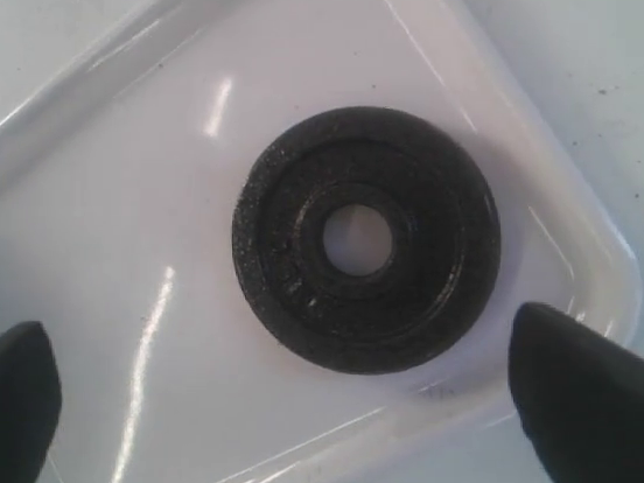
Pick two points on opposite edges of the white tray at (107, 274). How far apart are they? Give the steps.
Actual size: about 21.2 cm
Opposite edges: (143, 11), (374, 472)
Size in pixels = sqrt((374 - 143)^2 + (472 - 11)^2) = 516 px
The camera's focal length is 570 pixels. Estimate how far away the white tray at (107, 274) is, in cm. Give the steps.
Distance = focal length * actual size / size in pixels = 570 * 21.2 / 516 = 23.4 cm
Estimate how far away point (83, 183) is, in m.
0.26
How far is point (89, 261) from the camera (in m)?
0.26
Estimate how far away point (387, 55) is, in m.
0.22
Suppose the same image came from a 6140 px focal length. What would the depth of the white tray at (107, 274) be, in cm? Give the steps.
Distance = focal length * actual size / size in pixels = 6140 * 21.2 / 516 = 252.3 cm
